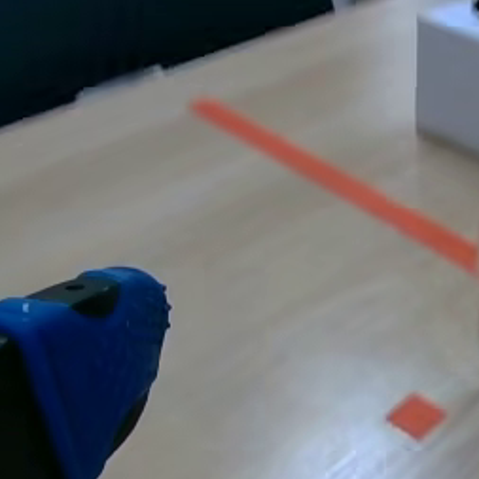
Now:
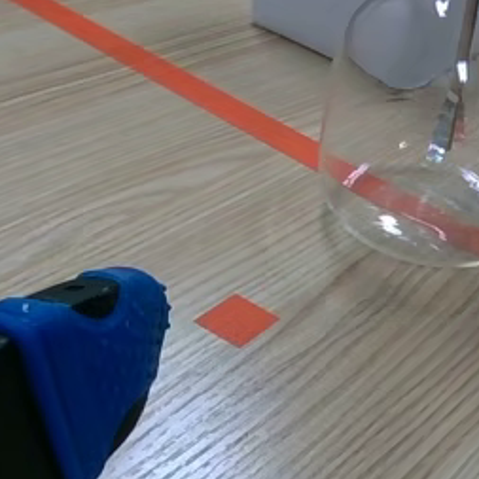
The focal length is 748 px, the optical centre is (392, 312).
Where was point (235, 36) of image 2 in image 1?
[405, 144]
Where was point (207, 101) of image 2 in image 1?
[383, 212]
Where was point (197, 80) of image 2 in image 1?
[375, 192]
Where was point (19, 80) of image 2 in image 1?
[239, 205]
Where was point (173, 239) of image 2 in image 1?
[363, 345]
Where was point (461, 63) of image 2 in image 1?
out of view
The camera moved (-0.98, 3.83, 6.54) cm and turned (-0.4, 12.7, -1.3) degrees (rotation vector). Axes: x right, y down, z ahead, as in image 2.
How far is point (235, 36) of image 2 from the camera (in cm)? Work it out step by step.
Match in image 1: (405, 144)
Lens distortion: small
Without the rotation = (405, 144) rotated by (0.4, -12.7, 1.3) degrees = (241, 133)
Parallax in y = 133 - 36 = 97 px
Pixels from centre = 133 - 312 = -179 px
Depth = (focal length * move down - pixels from centre * move ahead) / parallax = (748 * 3.83 - (-179) * 6.54) / 97 = (2864.84 - (-1170.66)) / 97 = 4035.5 / 97 = 41.6 cm
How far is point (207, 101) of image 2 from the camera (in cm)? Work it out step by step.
Match in image 1: (383, 212)
Lens distortion: small
Without the rotation = (383, 212) rotated by (0.4, -12.7, 1.3) degrees = (216, 202)
Parallax in y = 202 - 101 = 101 px
Pixels from centre = 202 - 312 = -110 px
Depth = (focal length * move down - pixels from centre * move ahead) / parallax = (748 * 3.83 - (-110) * 6.54) / 101 = (2864.84 - (-719.4)) / 101 = 3584.24 / 101 = 35.5 cm
